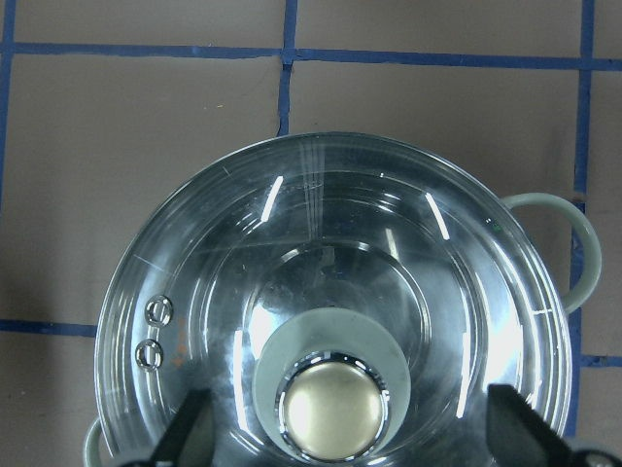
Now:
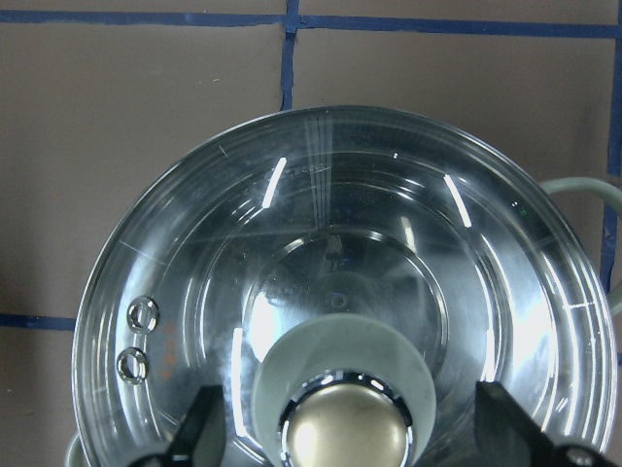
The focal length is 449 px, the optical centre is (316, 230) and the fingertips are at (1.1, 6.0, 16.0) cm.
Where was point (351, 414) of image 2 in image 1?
[336, 386]
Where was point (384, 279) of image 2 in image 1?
[372, 286]
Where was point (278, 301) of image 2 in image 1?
[276, 306]
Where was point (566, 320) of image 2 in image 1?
[531, 324]
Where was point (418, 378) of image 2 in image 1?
[395, 363]
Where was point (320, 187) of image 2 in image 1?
[313, 202]
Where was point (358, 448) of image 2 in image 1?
[342, 414]
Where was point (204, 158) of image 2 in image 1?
[211, 177]
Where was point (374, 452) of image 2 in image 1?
[356, 418]
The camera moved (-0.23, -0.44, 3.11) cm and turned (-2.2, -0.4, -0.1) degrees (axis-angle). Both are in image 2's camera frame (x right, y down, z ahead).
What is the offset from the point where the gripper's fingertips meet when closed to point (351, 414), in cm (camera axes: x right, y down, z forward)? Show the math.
In image 1: (336, 386)
Lens distortion: small
Without the rotation = (336, 386) rotated by (2.2, 0.4, 0.1) degrees = (339, 367)
Parallax in y = 367 − 414 = -47 px
Pixels from centre = 367 − 230 = 137 px
Depth = (focal length × move down − pixels from centre × move ahead) ÷ parallax = (449 × (-0.44) − 137 × 3.11) ÷ (-47) = (-197.56 − 426.07) ÷ (-47) = -623.63 ÷ (-47) = 13.3 cm
Right of the camera = (x − centre x) × depth ÷ focal length = (351 − 316) × 13.3 ÷ 449 = 1.0 cm
Down from the camera = (y − centre y) × depth ÷ focal length = (414 − 230) × 13.3 ÷ 449 = 5.5 cm
From the fingertips = (right, down, depth) − fingertips = (1.0, 5.5, 13.3) − (1.1, 6.0, 16.0) = (-0.1, -0.5, -2.7) cm
Would the fingertips close on that exact spot? maybe
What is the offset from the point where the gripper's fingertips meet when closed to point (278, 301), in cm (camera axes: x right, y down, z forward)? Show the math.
In image 1: (276, 306)
Lens distortion: small
Without the rotation = (276, 306) rotated by (2.2, 0.4, 0.1) degrees = (279, 288)
Parallax in y = 288 − 301 = -13 px
Pixels from centre = 288 − 230 = 58 px
Depth = (focal length × move down − pixels from centre × move ahead) ÷ parallax = (449 × (-0.44) − 58 × 3.11) ÷ (-13) = (-197.56 − 180.38) ÷ (-13) = -377.94 ÷ (-13) = 29.1 cm
Right of the camera = (x − centre x) × depth ÷ focal length = (278 − 316) × 29.1 ÷ 449 = -2.5 cm
Down from the camera = (y − centre y) × depth ÷ focal length = (301 − 230) × 29.1 ÷ 449 = 4.6 cm
From the fingertips = (right, down, depth) − fingertips = (-2.5, 4.6, 29.1) − (1.1, 6.0, 16.0) = (-3.6, -1.4, 13.1) cm
Would the fingertips close on that exact spot? no
